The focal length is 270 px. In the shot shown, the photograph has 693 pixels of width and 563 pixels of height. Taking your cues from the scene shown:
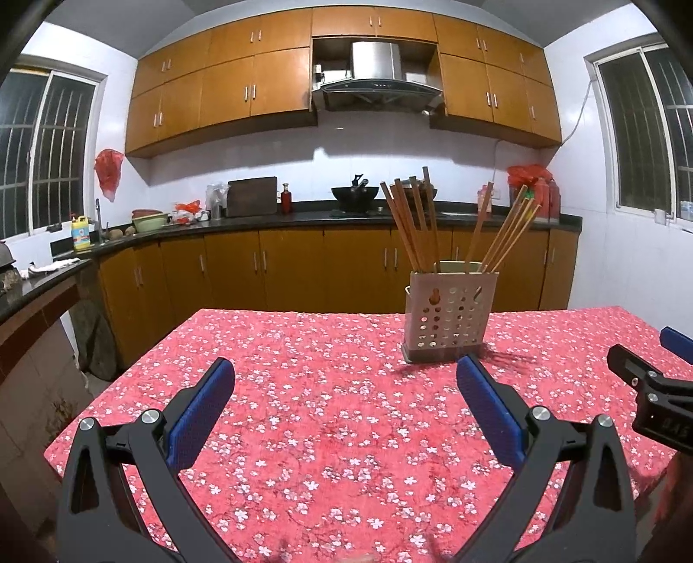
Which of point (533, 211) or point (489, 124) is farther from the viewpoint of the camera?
point (489, 124)

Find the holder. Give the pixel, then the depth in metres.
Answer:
(450, 315), 0.360 metres

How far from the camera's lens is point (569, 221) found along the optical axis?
1.55m

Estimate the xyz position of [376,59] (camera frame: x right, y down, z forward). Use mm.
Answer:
(210, -1539, 1377)

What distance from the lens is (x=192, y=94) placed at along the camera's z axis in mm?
1361

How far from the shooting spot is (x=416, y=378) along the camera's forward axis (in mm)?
346

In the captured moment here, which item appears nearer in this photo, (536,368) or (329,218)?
(536,368)

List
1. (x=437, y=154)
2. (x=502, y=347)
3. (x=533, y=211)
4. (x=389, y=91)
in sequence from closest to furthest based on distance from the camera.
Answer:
(x=533, y=211) → (x=502, y=347) → (x=389, y=91) → (x=437, y=154)

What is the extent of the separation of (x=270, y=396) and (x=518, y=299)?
1.84 meters

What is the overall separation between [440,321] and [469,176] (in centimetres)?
198.3

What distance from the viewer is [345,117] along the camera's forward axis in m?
1.79

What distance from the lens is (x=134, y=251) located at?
48.23 inches

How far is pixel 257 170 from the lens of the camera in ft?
6.22

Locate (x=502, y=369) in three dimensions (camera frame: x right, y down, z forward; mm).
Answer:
(239, 135, 342)

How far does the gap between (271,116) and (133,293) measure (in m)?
1.43

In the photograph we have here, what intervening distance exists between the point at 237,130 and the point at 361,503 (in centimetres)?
217.6

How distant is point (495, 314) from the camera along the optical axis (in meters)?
0.53

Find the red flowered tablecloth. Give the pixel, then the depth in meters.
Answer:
(329, 433), 0.255 meters

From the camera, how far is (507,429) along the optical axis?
6.4cm
